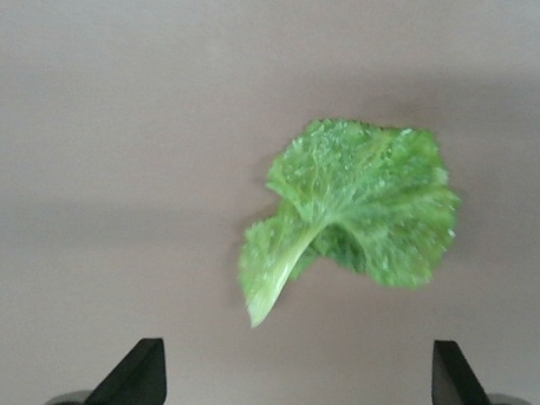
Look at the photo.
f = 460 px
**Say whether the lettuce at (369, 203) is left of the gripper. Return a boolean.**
false

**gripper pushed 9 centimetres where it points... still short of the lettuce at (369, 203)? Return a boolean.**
true

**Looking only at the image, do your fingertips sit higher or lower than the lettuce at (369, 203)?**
lower

